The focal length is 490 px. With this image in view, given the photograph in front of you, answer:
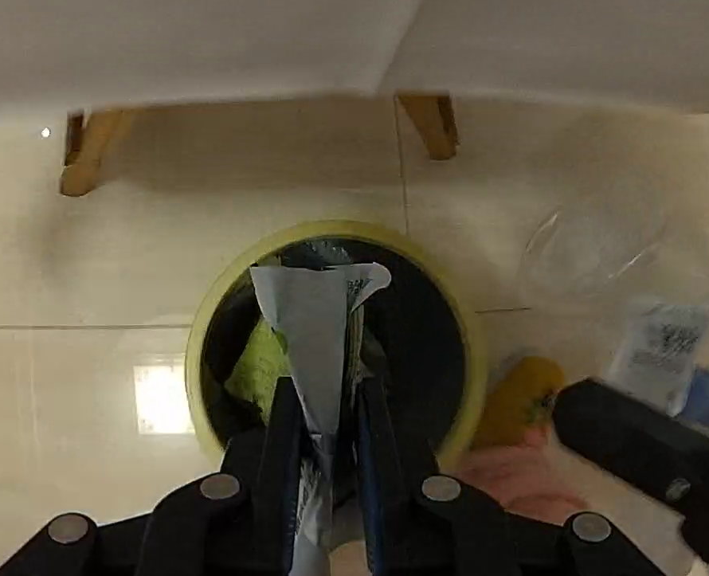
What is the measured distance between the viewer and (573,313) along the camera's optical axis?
26.45 inches

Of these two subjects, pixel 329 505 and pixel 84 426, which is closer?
pixel 329 505

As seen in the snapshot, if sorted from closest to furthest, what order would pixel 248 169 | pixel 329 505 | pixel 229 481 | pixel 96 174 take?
pixel 229 481 → pixel 329 505 → pixel 96 174 → pixel 248 169

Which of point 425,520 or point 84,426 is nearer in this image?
point 425,520

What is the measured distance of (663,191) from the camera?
29.24 inches

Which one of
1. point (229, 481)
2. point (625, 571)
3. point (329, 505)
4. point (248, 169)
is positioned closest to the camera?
point (625, 571)

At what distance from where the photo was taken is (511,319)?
0.652 m

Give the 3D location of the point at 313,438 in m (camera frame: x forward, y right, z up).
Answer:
(0.102, -0.009, -0.033)

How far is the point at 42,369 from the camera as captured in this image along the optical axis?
531 millimetres

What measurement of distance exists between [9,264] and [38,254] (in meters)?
0.048

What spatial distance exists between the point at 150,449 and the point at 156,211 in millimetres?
302

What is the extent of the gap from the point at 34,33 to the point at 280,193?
53.8 cm

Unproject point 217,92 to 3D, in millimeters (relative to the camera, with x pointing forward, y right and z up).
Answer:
(126, -38, 55)

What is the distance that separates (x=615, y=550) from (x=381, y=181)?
61.2cm

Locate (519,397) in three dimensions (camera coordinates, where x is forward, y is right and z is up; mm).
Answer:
(580, 208, -138)

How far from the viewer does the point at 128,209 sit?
573 millimetres

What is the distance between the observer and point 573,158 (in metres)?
0.701

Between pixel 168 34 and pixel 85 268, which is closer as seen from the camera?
pixel 168 34

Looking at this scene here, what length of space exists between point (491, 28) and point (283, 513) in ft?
0.360

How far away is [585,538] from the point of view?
63 mm

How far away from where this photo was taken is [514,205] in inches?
26.38

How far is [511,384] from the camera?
1.958 ft

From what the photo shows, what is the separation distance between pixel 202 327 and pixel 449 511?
0.994 ft
